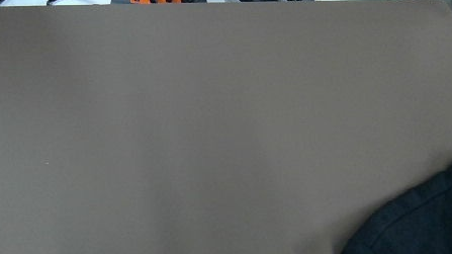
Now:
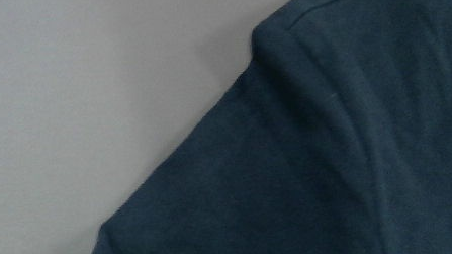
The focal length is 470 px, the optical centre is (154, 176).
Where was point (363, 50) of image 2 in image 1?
out of view
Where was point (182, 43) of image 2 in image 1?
[283, 243]
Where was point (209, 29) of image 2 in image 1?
[304, 231]
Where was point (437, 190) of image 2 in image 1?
out of view
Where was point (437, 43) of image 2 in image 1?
out of view
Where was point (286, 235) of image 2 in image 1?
out of view
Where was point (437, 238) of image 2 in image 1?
out of view
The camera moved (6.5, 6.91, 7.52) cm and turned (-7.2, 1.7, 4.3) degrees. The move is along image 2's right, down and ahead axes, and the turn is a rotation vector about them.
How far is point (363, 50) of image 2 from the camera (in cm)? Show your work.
Match in image 1: out of view, so can't triangulate
Depth ~ 25.2 cm
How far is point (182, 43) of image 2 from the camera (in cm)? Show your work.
Match in image 1: (283, 243)
Lens distortion: small
Corrected for the turn = (283, 243) rotated by (7.2, -1.7, -4.3) degrees = (269, 174)
Disparity in y = 174 - 43 = 131 px
Pixels from centre = 174 - 176 = -2 px
Depth = (focal length * move down - pixels from centre * move ahead) / disparity = (470 * 6.91 - (-2) * 7.52) / 131 = (3247.7 - (-15.04)) / 131 = 3262.74 / 131 = 24.9 cm
